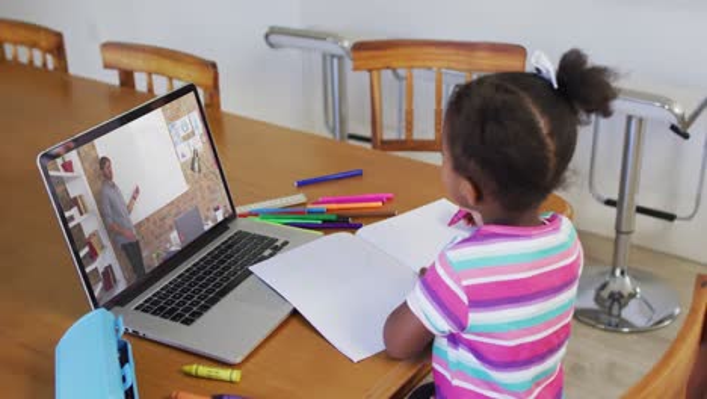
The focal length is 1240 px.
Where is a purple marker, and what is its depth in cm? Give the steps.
Location: (325, 225)
Endpoints: (284, 224), (361, 225)
Apparent size = sqrt((361 - 284)^2 + (225 - 224)^2) = 77 px
True size: about 12.3 cm
Depth = focal length * true size / apparent size = 1240 * 12.3 / 77 = 198.1 cm
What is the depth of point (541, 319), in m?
1.62
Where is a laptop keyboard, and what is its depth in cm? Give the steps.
Location: (210, 278)
Endpoints: (153, 315), (272, 238)
Apparent size = sqrt((272 - 153)^2 + (315 - 238)^2) = 142 px
True size: about 20.7 cm
Depth = focal length * true size / apparent size = 1240 * 20.7 / 142 = 180.8 cm
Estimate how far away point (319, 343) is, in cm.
167.9
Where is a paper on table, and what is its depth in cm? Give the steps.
Location: (342, 289)
Endpoints: (269, 259), (392, 310)
Apparent size = sqrt((392 - 269)^2 + (310 - 259)^2) = 133 px
True size: about 19.1 cm
Depth = focal length * true size / apparent size = 1240 * 19.1 / 133 = 178.1 cm
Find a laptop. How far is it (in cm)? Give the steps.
Location: (165, 230)
Endpoints: (95, 127), (250, 351)
Apparent size = sqrt((250 - 95)^2 + (351 - 127)^2) = 272 px
True size: about 38.8 cm
Depth = focal length * true size / apparent size = 1240 * 38.8 / 272 = 176.9 cm
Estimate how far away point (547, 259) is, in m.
1.62
